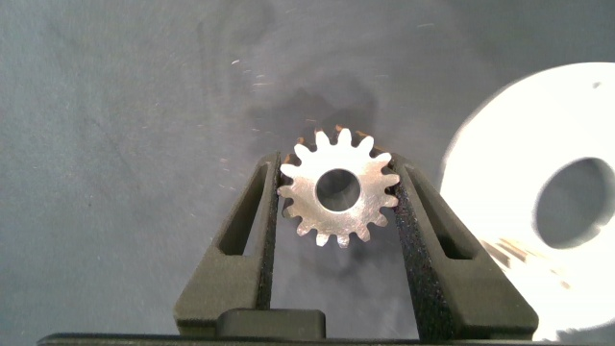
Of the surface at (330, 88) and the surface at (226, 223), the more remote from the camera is the surface at (330, 88).
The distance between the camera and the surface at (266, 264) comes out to 3.2 inches.
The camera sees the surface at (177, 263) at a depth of 6.5 inches.
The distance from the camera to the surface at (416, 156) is 6.2 inches.
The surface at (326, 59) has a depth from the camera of 5.8 inches.
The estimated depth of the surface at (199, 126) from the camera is 6.0 inches.
